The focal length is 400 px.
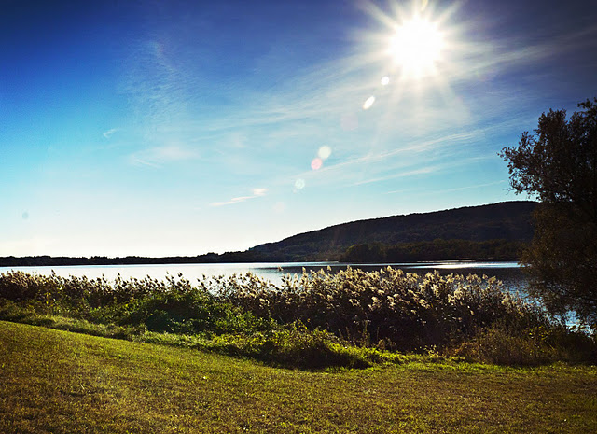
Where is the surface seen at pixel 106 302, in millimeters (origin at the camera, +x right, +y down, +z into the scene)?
(-7756, 3472, 16234)

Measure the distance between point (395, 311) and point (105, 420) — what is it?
979 cm

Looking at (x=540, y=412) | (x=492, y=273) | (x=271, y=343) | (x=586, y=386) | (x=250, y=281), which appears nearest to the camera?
(x=540, y=412)

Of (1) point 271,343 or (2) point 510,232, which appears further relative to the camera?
(2) point 510,232

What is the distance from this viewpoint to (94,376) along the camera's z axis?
5.97 m

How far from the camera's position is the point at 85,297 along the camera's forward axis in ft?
54.7

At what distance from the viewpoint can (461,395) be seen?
6.57 metres

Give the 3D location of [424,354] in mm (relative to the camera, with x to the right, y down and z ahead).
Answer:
(3295, 3575, 10461)

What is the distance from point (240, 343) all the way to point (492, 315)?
8380 mm

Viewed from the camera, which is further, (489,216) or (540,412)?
(489,216)

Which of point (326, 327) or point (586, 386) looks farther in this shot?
point (326, 327)

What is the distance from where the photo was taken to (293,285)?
15023mm

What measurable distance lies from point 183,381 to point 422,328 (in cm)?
831

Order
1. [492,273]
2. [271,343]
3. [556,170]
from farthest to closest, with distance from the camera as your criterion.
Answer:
[492,273] → [556,170] → [271,343]

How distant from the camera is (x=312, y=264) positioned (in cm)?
5800

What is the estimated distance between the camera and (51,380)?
5.60 meters

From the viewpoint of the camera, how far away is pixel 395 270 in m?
14.5

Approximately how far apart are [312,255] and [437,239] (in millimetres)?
20513

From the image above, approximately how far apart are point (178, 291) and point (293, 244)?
5953 cm

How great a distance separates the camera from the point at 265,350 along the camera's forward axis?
31.3ft

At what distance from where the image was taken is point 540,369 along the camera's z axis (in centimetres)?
859

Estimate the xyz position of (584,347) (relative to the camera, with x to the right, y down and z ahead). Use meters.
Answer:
(7.18, 3.28, 10.07)

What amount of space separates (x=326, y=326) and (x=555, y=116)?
9.94 meters
